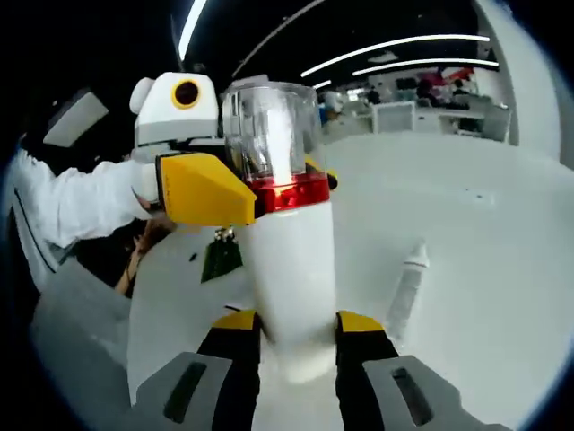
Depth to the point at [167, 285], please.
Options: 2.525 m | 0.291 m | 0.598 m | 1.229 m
0.291 m

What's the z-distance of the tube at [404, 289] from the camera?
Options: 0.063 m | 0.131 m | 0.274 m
0.131 m

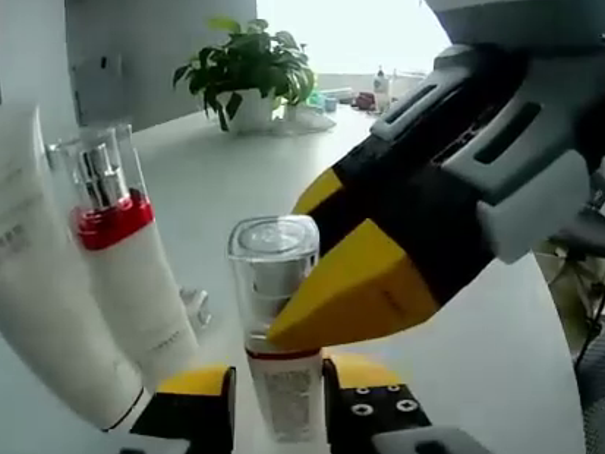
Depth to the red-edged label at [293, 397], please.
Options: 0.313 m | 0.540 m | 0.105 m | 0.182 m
0.105 m

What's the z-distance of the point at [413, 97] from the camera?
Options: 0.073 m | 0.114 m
0.114 m

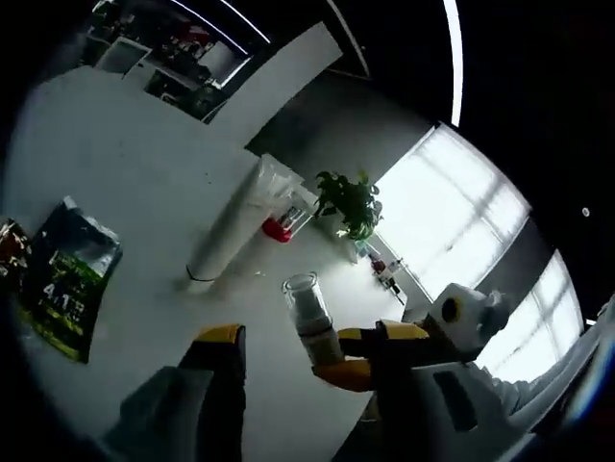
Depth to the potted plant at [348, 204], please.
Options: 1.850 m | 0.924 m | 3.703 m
0.924 m

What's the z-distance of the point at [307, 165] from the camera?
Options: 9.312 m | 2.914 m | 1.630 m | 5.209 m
2.914 m

